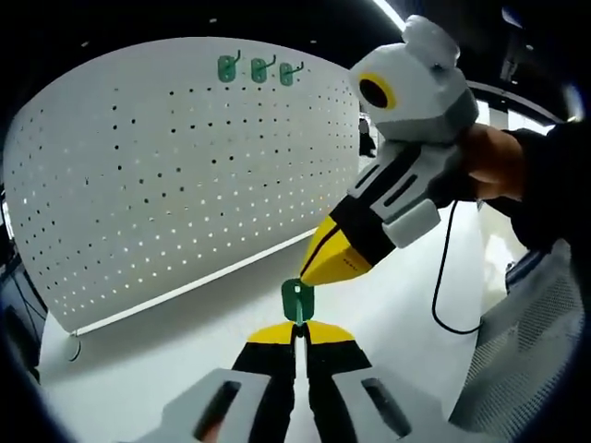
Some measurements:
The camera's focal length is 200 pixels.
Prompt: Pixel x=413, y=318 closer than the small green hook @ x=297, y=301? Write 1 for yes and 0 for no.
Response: 0

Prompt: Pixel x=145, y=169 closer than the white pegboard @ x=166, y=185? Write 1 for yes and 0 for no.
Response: 1

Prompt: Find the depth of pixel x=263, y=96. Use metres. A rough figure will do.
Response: 0.24 m

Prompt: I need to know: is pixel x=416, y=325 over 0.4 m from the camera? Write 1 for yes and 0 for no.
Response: 0

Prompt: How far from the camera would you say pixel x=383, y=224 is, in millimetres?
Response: 97 mm

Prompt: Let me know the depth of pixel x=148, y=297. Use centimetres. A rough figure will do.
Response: 22 cm

